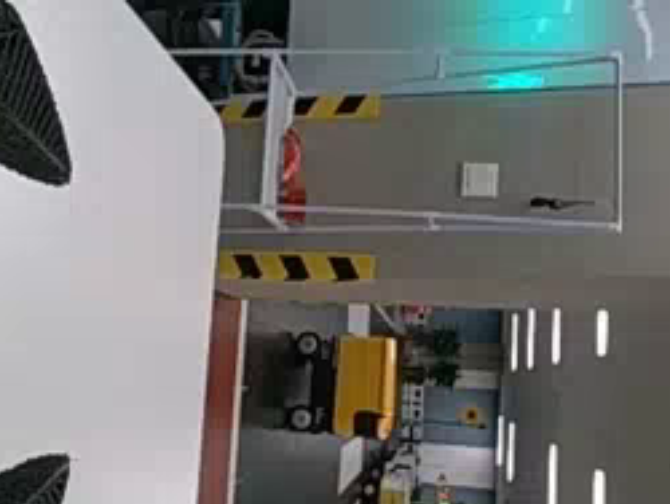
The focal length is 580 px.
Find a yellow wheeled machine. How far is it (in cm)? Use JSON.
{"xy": [352, 408], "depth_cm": 413.9}
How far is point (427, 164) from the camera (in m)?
2.15
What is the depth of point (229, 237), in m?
2.30
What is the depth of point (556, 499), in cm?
785.9
